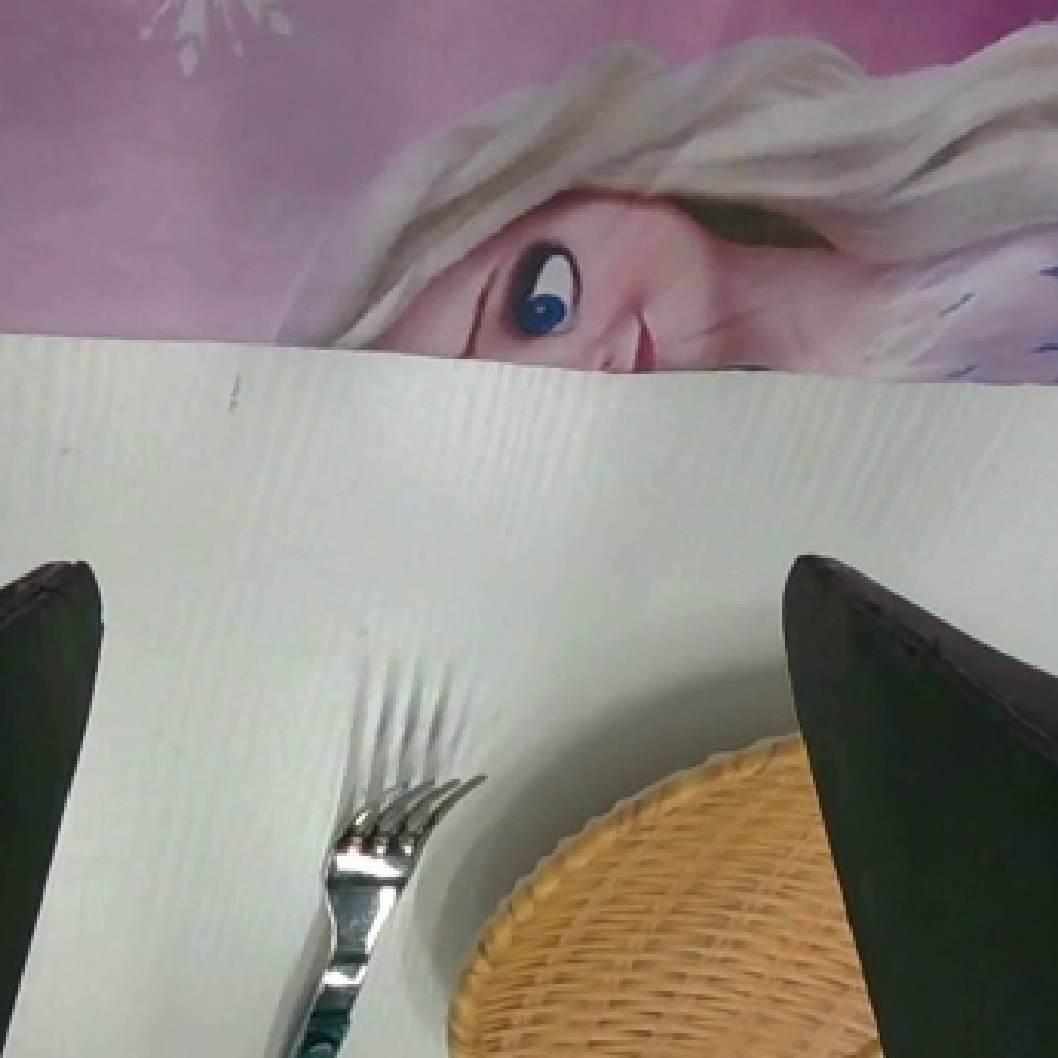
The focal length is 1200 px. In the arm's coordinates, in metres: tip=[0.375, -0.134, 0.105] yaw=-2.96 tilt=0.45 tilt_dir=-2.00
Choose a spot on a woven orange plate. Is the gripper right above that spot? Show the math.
Woven orange plate: pixel (663, 992)
Spot straight below the gripper: (318, 324)
Error right in the picture: about 0.091 m
Error up in the picture: about -0.230 m
Picture right, in the arm's axes = (cos(yaw), sin(yaw)) = (cos(-2.96), sin(-2.96)) = (-0.984, -0.181)
Picture up, in the arm's axes = (-sin(yaw), cos(yaw)) = (0.181, -0.984)
Move = error right * picture right + error up * picture up = 0.091 * (-0.984, -0.181) + (-0.230) * (0.181, -0.984) = (-0.131, 0.210) m
New position = tip + move = (0.375, -0.134) + (-0.131, 0.210) = (0.244, 0.076) m
Distance to move = sqrt((-0.131)^2 + 0.210^2) = 0.248 m
Lined up (within 0.02 m)? 0.248 >= 0.02, so no
